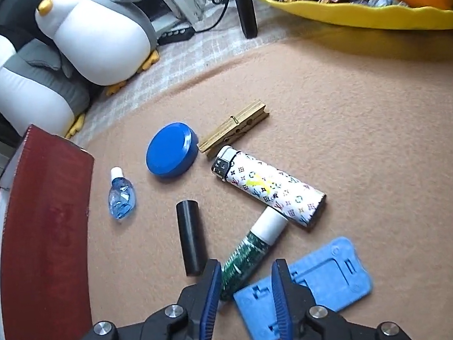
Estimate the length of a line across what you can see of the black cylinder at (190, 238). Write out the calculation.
Real size ≈ 1.7 cm
Edges: (180, 240), (204, 236)
Apparent size = sqrt((204 - 180)^2 + (240 - 236)^2) = 24 px
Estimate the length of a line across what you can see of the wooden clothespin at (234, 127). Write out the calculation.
Real size ≈ 6.0 cm
Edges: (201, 153), (265, 104)
Apparent size = sqrt((265 - 201)^2 + (153 - 104)^2) = 81 px
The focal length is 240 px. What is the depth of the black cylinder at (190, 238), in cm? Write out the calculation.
Distance = focal length * real size / apparent size = 240 * 1.7 / 24 = 17.0 cm
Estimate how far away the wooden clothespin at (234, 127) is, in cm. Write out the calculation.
Distance = focal length * real size / apparent size = 240 * 6.0 / 81 = 17.8 cm
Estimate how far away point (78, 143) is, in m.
0.305
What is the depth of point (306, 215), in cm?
13.5
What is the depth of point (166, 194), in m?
0.193
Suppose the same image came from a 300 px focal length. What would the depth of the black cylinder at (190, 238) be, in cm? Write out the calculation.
Distance = focal length * real size / apparent size = 300 * 1.7 / 24 = 21.2 cm
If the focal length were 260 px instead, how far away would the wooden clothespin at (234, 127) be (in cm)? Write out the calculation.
Distance = focal length * real size / apparent size = 260 * 6.0 / 81 = 19.3 cm
